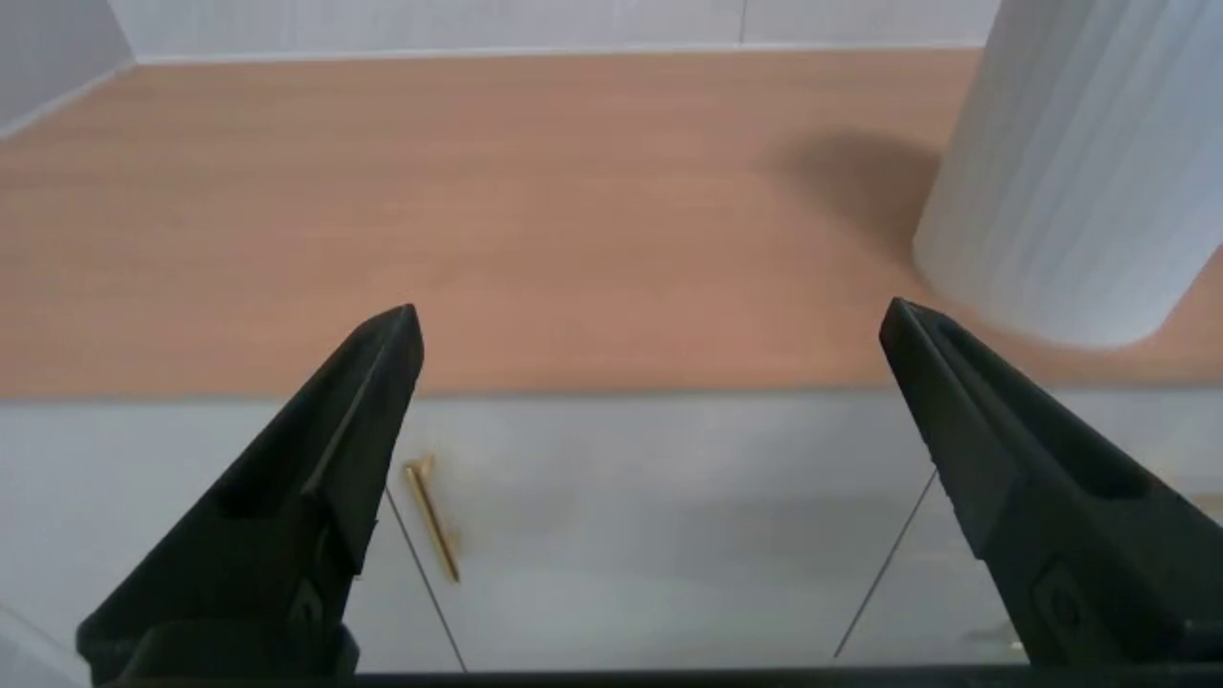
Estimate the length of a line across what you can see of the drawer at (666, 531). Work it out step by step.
True span ≈ 39.9 cm
Endpoints: (409, 537), (901, 526)
Apparent span = √((901 − 409)² + (537 − 526)²) = 492 px
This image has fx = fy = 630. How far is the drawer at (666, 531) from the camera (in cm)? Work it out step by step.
Depth = focal length × true span ÷ apparent span = 630 × 39.9 ÷ 492 = 51.1 cm
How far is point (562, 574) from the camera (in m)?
0.55
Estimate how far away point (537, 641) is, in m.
0.66
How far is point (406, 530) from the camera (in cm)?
49.1
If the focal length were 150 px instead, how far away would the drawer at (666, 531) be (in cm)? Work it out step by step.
Depth = focal length × true span ÷ apparent span = 150 × 39.9 ÷ 492 = 12.2 cm
